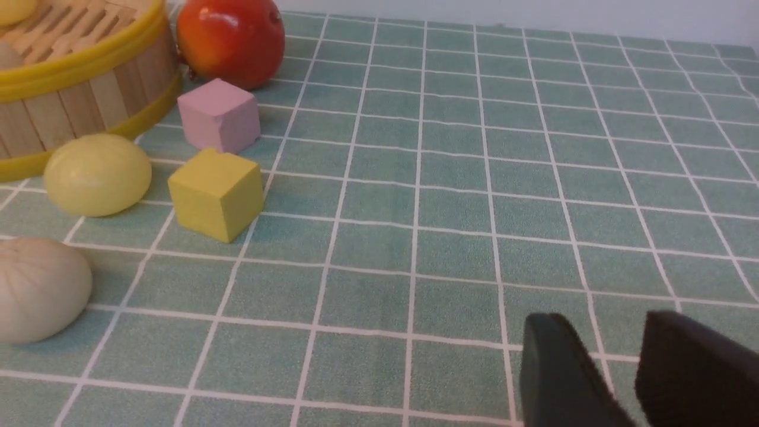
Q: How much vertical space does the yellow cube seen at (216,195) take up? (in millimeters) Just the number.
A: 35
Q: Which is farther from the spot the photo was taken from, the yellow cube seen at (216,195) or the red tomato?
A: red tomato
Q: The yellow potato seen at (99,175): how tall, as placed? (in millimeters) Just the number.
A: 37
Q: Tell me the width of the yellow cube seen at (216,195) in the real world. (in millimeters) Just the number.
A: 53
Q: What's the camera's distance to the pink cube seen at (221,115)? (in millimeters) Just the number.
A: 335
